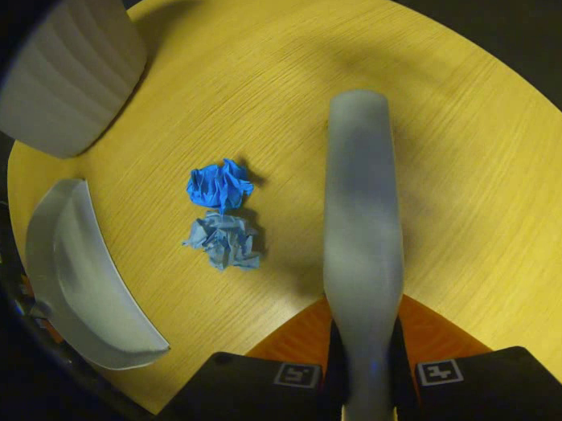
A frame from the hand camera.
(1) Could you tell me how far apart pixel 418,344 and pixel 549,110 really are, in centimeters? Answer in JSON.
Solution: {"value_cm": 27.2}
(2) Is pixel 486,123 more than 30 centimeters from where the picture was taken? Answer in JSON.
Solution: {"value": false}
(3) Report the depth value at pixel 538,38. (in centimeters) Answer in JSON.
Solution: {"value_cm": 8.9}
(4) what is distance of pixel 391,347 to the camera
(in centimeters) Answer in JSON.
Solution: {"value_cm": 9.0}
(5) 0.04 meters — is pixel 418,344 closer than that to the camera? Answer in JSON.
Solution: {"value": false}
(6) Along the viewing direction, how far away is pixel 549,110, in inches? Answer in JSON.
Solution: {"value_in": 5.0}
